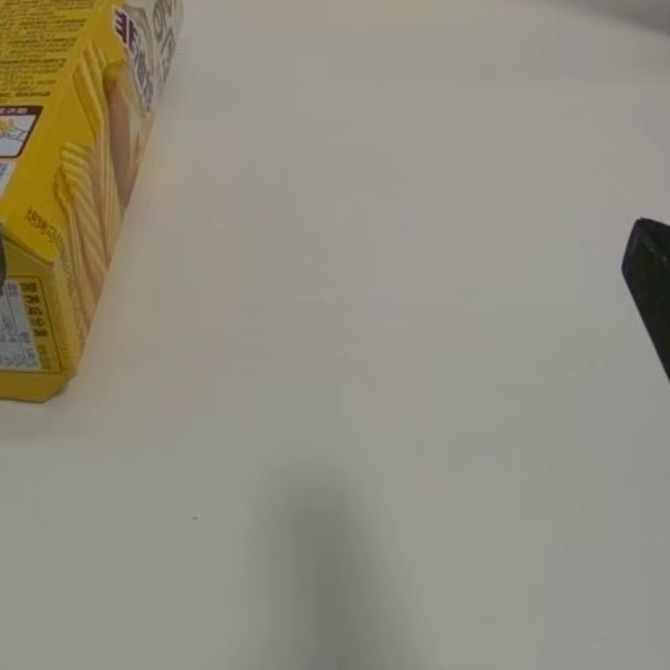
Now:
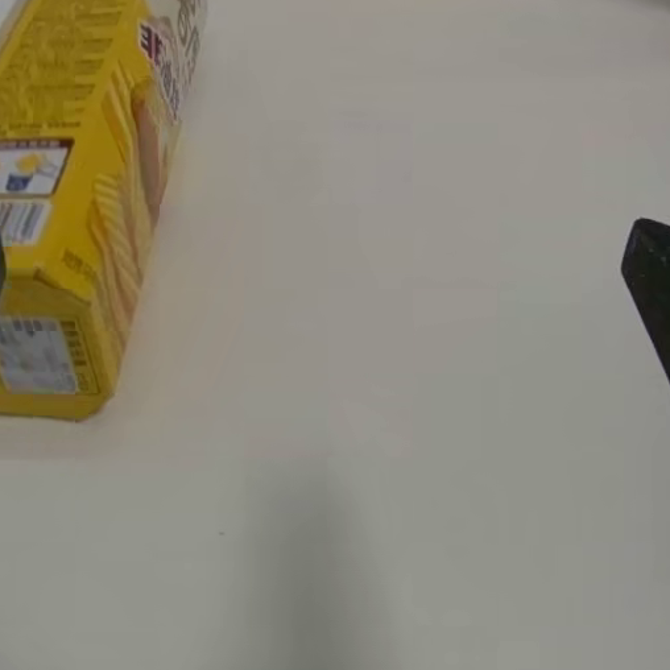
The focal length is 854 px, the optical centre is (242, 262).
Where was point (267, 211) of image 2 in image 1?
[240, 205]
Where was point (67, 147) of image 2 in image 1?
[35, 113]
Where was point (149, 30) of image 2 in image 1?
[124, 17]
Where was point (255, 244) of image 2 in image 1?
[228, 235]
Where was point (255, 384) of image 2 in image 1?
[225, 369]
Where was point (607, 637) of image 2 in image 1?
[597, 621]
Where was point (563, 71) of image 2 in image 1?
[538, 81]
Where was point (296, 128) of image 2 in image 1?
[271, 128]
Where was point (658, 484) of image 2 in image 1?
[646, 467]
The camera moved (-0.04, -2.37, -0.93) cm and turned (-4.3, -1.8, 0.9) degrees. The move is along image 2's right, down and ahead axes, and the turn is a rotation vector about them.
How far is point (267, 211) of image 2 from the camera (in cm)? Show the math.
In image 1: (240, 205)
Lens distortion: small
With the camera's turn undone = (240, 205) rotated by (4.3, 1.8, -0.9) degrees = (266, 140)
Parallax in y = 140 - 211 = -71 px
Pixels from centre = 140 - 262 = -122 px
Depth = (focal length * move down - pixels from centre * move ahead) / parallax = (854 * (-2.37) - (-122) * (-0.93)) / (-71) = (-2023.98 - 113.46) / (-71) = -2137.44 / (-71) = 30.1 cm
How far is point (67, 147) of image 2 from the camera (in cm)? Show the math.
In image 1: (35, 113)
Lens distortion: small
With the camera's turn undone = (35, 113) rotated by (4.3, 1.8, -0.9) degrees = (57, 50)
Parallax in y = 50 - 147 = -97 px
Pixels from centre = 50 - 262 = -212 px
Depth = (focal length * move down - pixels from centre * move ahead) / parallax = (854 * (-2.37) - (-212) * (-0.93)) / (-97) = (-2023.98 - 197.16) / (-97) = -2221.14 / (-97) = 22.9 cm
